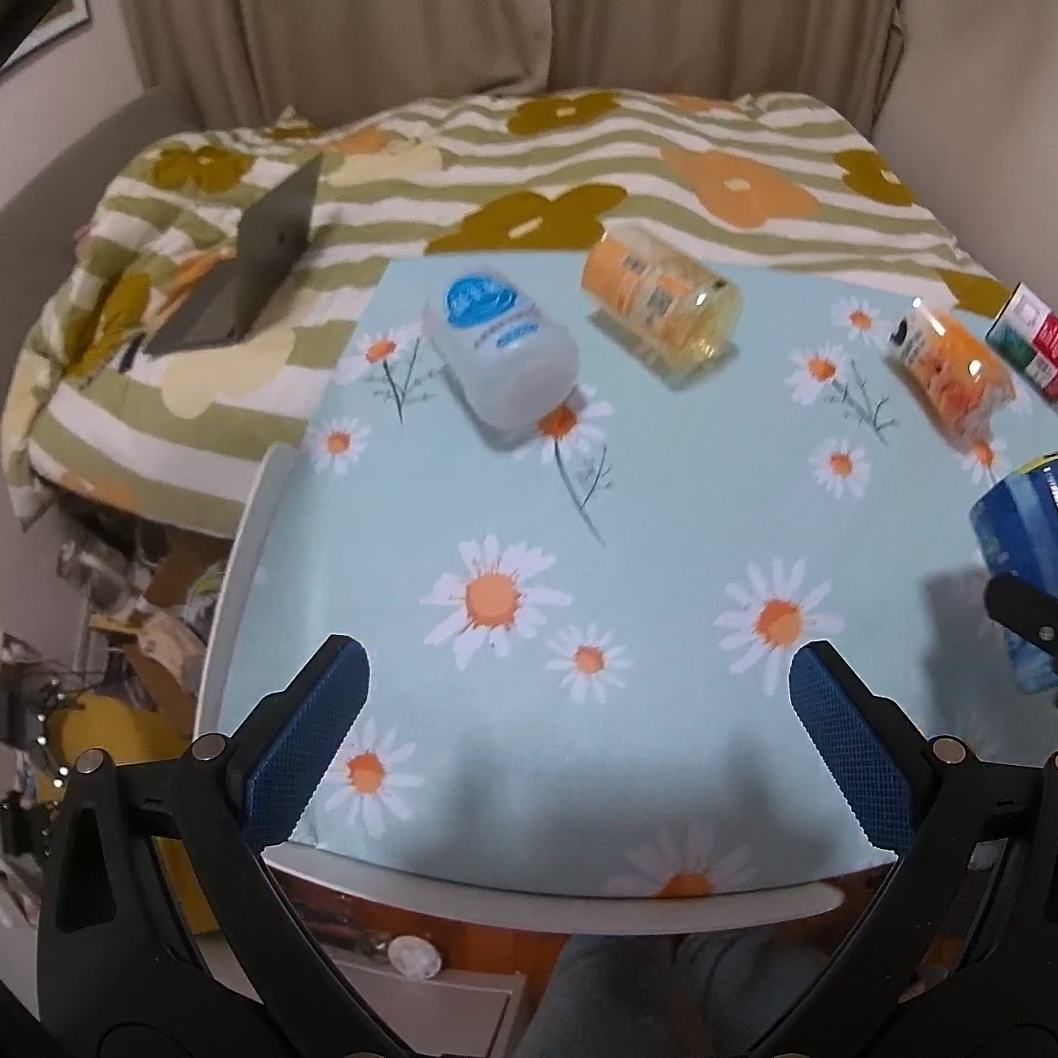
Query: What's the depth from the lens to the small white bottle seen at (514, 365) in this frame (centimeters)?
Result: Approx. 23 cm
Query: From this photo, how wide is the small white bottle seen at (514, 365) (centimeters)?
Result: Approx. 5 cm
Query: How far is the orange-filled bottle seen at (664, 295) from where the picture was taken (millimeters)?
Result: Approx. 248 mm
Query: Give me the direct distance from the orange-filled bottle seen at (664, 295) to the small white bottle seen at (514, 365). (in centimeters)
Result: Approx. 9 cm
